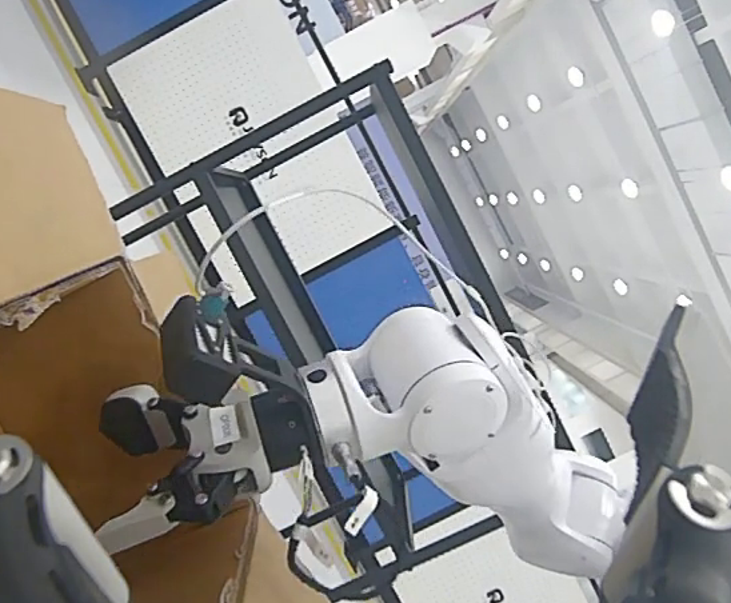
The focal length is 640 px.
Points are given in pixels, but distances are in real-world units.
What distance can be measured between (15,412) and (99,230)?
0.173 metres

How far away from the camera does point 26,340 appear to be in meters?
0.486

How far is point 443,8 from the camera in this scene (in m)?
5.900

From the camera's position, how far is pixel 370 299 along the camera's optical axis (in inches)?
128.84

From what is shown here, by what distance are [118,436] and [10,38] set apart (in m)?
2.700

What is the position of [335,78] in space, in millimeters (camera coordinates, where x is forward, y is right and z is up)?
(3051, -145, 1076)

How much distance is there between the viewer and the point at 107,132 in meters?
3.039

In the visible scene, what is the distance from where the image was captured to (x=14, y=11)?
2.712 meters

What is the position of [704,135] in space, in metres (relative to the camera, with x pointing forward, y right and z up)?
(5.487, 2.961, 1.446)

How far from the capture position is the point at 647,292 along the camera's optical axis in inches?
274.72

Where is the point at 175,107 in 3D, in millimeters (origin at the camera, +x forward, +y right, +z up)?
(3103, -935, 954)

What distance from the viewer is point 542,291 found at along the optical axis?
23.527ft

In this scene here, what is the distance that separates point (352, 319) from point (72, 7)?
6.800 feet

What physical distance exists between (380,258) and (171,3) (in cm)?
160.6

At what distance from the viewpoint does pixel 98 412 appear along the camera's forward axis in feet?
1.637

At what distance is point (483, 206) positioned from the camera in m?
7.031

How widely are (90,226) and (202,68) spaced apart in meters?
2.920

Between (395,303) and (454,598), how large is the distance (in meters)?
1.533

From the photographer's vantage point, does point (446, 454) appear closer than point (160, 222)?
Yes
